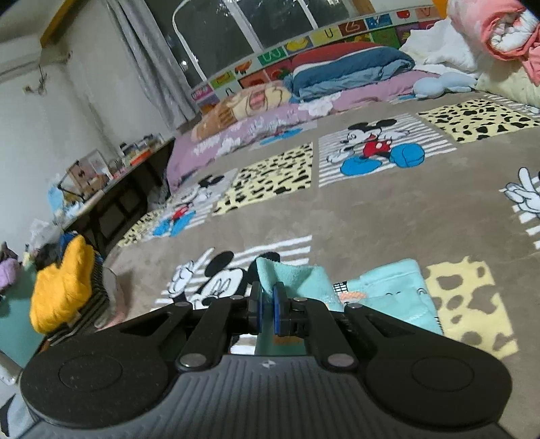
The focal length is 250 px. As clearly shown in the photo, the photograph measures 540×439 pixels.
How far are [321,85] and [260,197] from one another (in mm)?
670

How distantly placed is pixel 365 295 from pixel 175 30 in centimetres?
181.1

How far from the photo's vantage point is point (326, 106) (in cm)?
92.2

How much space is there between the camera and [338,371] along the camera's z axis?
0.053 metres

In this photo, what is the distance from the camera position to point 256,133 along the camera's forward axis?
1.063m

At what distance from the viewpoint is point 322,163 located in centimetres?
57.0

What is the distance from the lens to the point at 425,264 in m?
0.240

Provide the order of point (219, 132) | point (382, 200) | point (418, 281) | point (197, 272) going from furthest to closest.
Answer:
1. point (219, 132)
2. point (197, 272)
3. point (382, 200)
4. point (418, 281)

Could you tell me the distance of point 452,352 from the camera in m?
0.049

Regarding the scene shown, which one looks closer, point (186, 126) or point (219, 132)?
point (219, 132)

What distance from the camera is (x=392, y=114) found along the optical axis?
645 millimetres

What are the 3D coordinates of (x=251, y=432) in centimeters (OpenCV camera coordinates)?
(-0.3, 3.7, 3.5)

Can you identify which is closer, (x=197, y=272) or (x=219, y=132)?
(x=197, y=272)

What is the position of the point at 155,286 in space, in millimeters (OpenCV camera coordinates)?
(-232, 121, 474)

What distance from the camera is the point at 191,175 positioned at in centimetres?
124.1

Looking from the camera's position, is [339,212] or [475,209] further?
[339,212]

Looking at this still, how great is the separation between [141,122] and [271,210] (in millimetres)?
1685

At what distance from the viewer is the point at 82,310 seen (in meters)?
0.372

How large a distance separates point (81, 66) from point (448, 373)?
8.217 ft

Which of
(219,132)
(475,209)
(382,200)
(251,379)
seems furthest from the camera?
(219,132)

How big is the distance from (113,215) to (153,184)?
1.401 feet

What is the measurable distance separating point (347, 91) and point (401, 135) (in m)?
0.512

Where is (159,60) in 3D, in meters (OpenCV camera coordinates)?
(-0.695, -1.071, 1.240)
